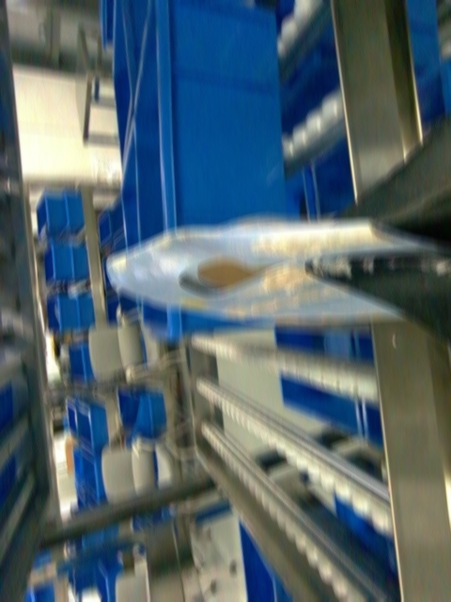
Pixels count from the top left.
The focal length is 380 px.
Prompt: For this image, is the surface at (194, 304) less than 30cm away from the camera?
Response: Yes.

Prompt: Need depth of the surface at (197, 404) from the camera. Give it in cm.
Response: Approx. 127.7cm.

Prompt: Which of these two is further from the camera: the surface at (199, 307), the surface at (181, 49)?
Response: The surface at (181, 49).

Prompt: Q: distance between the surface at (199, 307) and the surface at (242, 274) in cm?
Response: Approx. 4.2cm.

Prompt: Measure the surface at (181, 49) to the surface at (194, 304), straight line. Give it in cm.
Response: Approx. 46.4cm.

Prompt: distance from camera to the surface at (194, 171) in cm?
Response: Approx. 48.4cm.

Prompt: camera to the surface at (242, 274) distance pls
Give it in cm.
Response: Approx. 12.1cm.

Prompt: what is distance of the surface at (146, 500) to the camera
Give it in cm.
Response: Approx. 100.9cm.

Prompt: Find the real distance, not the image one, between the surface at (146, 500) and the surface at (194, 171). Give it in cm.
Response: Approx. 90.8cm.

